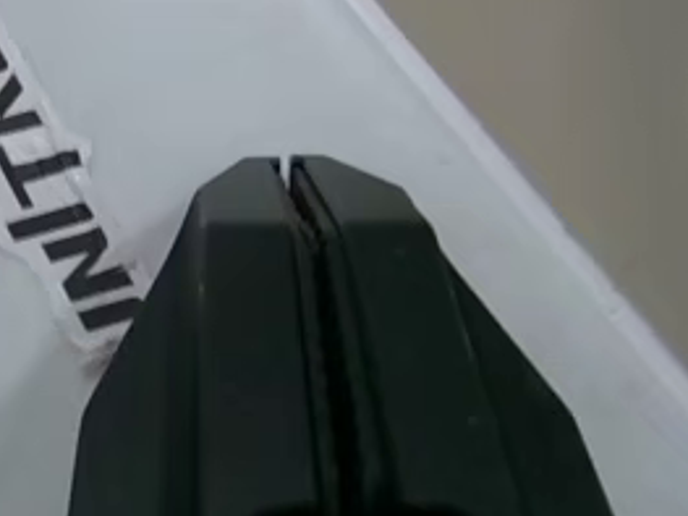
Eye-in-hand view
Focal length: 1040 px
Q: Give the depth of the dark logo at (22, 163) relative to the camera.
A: About 10.6 cm
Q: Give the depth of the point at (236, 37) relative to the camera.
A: About 11.2 cm
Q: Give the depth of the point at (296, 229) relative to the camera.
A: About 8.0 cm
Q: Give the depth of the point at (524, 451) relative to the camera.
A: About 6.7 cm
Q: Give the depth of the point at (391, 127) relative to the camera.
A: About 10.8 cm
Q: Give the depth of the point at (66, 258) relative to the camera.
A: About 10.2 cm
